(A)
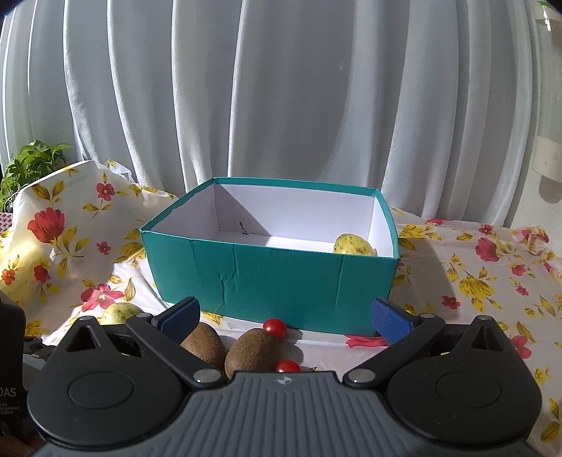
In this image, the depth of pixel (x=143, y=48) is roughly 413 mm.
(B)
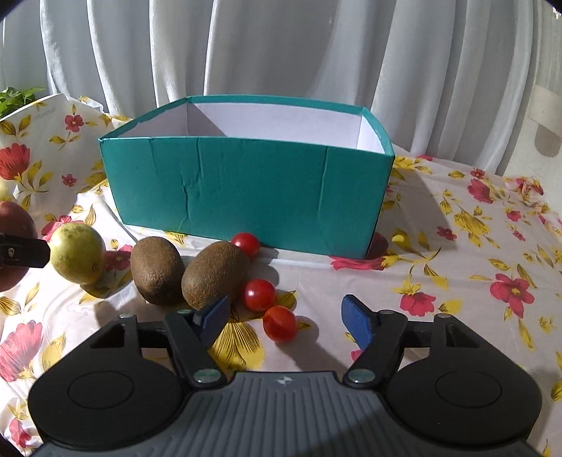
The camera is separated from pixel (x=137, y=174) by 227 mm.
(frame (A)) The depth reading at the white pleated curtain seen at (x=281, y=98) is 471 mm.
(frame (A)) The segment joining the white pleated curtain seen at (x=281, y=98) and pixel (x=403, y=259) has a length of 381 mm.
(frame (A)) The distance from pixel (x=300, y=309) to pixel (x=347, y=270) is 73 mm.
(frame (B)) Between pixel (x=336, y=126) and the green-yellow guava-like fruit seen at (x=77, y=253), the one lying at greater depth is pixel (x=336, y=126).
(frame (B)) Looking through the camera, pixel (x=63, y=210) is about 293 mm away.
